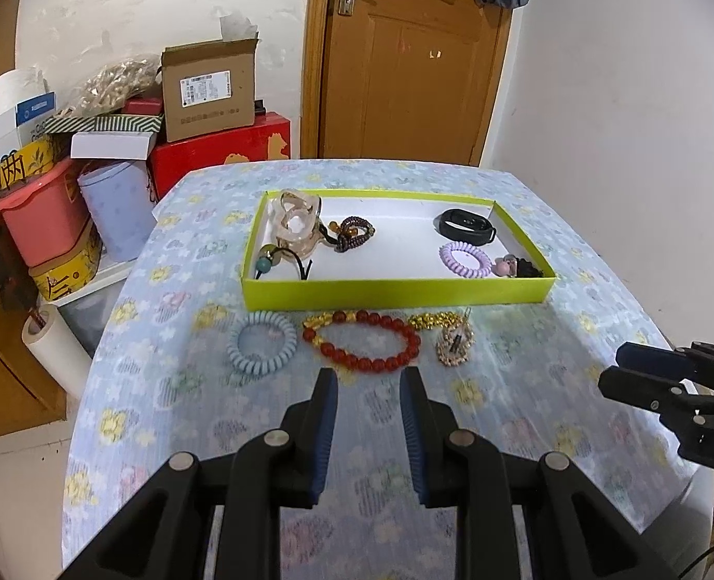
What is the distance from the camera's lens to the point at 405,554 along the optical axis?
0.12m

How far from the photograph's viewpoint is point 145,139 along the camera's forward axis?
1.744 feet

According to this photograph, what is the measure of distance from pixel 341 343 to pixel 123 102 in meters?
0.73

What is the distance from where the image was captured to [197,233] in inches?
12.65

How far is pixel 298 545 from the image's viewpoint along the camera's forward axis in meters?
0.12

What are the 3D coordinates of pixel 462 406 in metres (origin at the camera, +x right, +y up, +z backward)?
(0.070, -0.078, -0.195)

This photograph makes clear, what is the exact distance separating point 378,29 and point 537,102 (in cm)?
78.7

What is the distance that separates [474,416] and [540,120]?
1439mm

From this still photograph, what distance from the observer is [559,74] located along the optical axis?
91.1 cm

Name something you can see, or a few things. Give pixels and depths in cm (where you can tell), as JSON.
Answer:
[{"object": "wooden door", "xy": [413, 67], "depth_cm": 94.4}, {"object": "blue coil tie", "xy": [263, 343]}, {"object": "lime-green tray", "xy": [398, 293], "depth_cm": 24.5}, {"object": "red bead bracelet", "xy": [364, 340]}, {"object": "black band", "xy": [467, 224]}, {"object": "purple coil tie", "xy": [465, 260]}]

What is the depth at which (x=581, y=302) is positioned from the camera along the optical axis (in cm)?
28.5

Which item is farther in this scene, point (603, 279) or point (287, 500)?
point (603, 279)

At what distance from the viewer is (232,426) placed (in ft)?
0.57

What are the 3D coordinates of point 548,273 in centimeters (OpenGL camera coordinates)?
(18.5, 1.7, -26.9)

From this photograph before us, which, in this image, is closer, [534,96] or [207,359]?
[207,359]

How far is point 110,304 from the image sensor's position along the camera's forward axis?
682mm

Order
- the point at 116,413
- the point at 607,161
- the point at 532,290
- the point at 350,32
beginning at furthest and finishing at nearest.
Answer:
the point at 607,161, the point at 350,32, the point at 532,290, the point at 116,413

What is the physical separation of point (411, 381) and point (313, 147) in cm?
106.2
